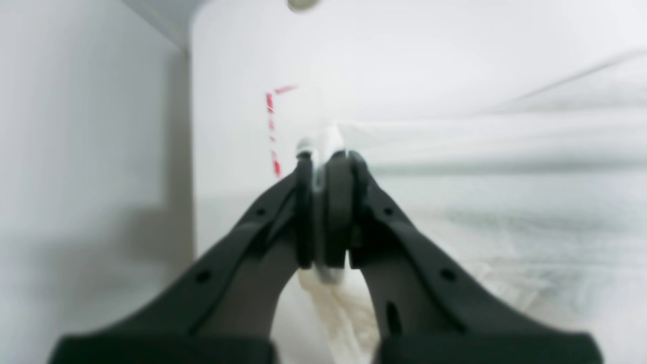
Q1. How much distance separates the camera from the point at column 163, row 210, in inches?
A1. Roughly 20.9 inches

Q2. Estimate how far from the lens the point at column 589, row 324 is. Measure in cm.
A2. Roughly 23.2 centimeters

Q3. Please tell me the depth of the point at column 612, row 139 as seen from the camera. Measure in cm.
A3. Roughly 24.2 centimeters

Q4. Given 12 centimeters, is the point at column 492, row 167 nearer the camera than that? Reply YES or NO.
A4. NO

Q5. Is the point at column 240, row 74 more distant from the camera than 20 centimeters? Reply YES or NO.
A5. YES

